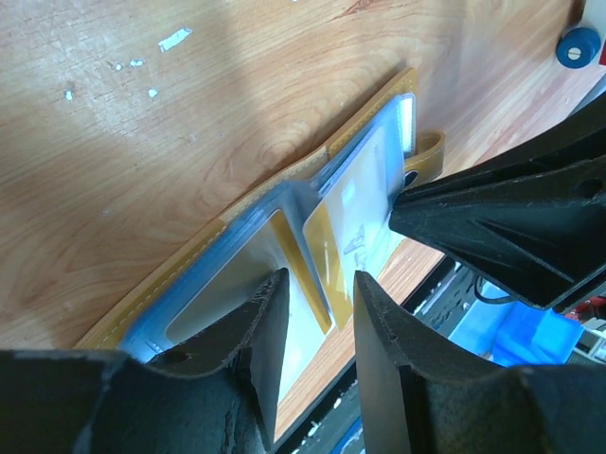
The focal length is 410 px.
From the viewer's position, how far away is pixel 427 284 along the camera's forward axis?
1.061 feet

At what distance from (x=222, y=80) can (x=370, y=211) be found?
86mm

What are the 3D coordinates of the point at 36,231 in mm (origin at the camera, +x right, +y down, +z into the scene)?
(-59, 1, 93)

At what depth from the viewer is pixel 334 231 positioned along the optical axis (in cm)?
15.7

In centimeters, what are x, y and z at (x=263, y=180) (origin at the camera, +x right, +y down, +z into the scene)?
(-1.3, -1.6, 13.7)

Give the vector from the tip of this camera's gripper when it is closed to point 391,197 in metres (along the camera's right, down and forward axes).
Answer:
(0.034, -0.032, 0.035)

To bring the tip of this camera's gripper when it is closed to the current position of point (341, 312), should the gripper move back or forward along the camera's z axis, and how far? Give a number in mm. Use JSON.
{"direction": "forward", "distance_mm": 41}

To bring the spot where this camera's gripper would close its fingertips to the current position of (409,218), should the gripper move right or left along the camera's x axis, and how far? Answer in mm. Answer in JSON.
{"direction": "right", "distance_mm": 41}

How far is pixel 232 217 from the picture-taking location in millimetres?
133

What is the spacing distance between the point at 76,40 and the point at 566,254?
0.179m

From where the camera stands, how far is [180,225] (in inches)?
4.73

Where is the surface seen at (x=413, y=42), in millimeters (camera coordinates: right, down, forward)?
(45, -76, 165)

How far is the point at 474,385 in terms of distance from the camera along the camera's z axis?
0.039 metres

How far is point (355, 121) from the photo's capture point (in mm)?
152

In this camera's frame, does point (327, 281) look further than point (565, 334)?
No

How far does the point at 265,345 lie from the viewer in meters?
0.082

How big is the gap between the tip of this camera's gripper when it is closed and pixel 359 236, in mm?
33

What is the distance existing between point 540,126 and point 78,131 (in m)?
0.382

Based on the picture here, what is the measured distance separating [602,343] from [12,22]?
4840 millimetres

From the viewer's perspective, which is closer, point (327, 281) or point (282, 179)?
point (282, 179)

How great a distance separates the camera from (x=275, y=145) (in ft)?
0.438

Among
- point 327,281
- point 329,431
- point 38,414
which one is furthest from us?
point 329,431

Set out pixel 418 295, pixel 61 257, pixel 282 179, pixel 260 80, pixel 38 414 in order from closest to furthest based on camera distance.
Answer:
pixel 38 414 < pixel 61 257 < pixel 260 80 < pixel 282 179 < pixel 418 295

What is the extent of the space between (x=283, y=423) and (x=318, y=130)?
0.539 feet

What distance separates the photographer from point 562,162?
156 millimetres

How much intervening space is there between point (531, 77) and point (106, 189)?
0.299 m
